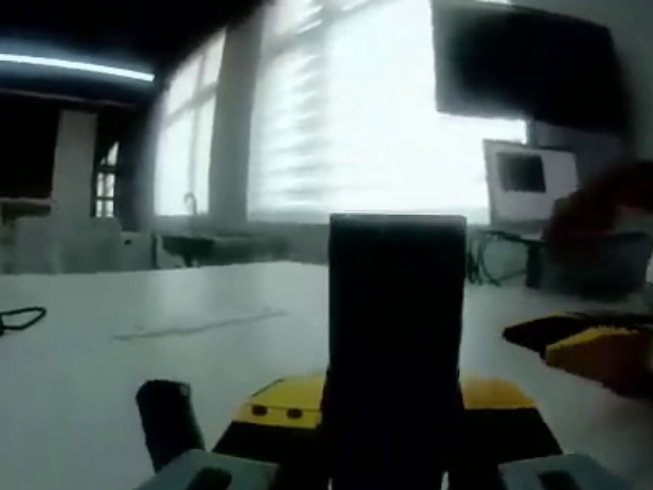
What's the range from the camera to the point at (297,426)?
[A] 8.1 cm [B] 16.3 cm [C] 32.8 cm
[A] 8.1 cm
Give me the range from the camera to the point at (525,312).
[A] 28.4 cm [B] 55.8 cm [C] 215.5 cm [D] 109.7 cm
[B] 55.8 cm
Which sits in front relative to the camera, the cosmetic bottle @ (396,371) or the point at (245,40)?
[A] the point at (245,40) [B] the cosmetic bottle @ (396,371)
[B] the cosmetic bottle @ (396,371)
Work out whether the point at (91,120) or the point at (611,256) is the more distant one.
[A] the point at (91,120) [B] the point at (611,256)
[A] the point at (91,120)
